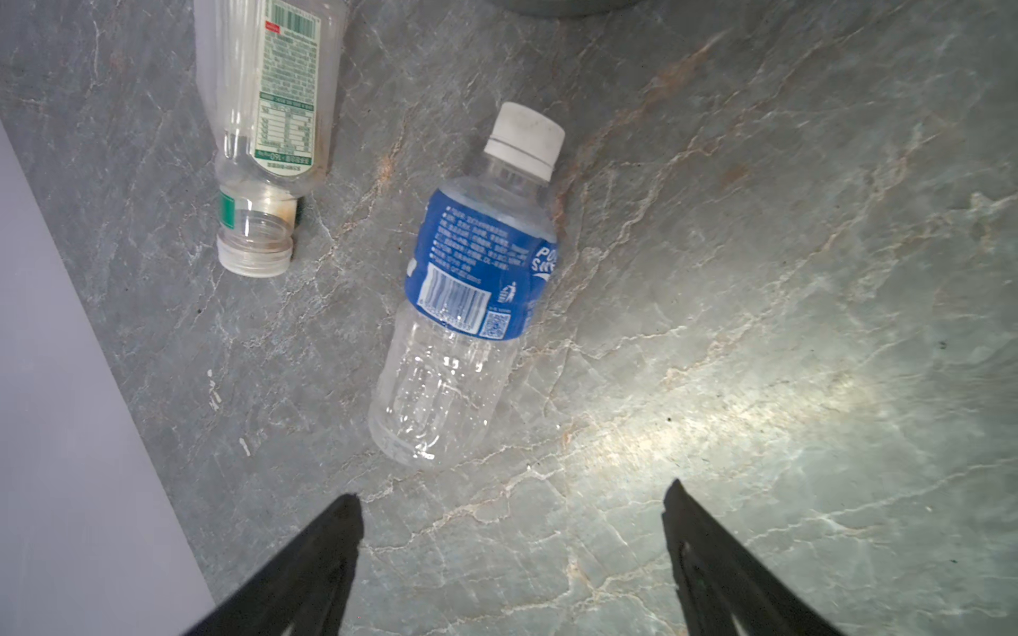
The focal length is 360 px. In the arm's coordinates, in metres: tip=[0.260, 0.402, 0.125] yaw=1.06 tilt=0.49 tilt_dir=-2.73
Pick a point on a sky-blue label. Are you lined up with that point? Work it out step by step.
Sky-blue label: at (479, 274)
Going straight down, the gripper lands at: (590, 367)
Gap right in the image ≈ -0.036 m
Gap up in the image ≈ 0.052 m
Image right, in the arm's axes = (cos(yaw), sin(yaw)) = (cos(1.06), sin(1.06)) = (0.489, 0.872)
Image up, in the arm's axes = (-sin(yaw), cos(yaw)) = (-0.872, 0.489)
Move = gap right * image right + gap up * image up = -0.036 * (0.489, 0.872) + 0.052 * (-0.872, 0.489) = (-0.063, -0.006) m
New position = tip + move = (0.260, 0.402) + (-0.063, -0.006) = (0.197, 0.396) m
Distance to move = sqrt((-0.063)^2 + (-0.006)^2) = 0.063 m
Lined up (within 0.02 m)? 0.063 >= 0.02, so no
